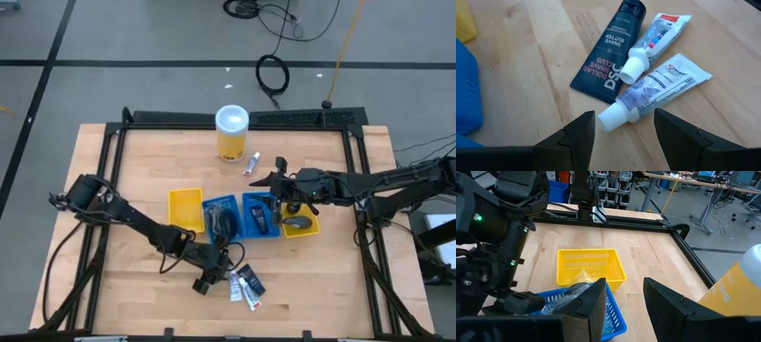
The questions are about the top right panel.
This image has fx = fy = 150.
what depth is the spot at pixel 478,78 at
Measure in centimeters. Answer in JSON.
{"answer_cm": 16.5}
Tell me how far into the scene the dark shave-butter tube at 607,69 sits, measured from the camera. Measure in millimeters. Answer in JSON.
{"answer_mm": 141}
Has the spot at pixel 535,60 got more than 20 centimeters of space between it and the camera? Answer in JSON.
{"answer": false}
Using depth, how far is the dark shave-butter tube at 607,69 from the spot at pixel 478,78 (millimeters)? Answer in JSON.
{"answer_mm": 142}
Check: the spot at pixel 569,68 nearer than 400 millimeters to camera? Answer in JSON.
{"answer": true}
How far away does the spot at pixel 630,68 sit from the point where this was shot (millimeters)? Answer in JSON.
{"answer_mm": 127}
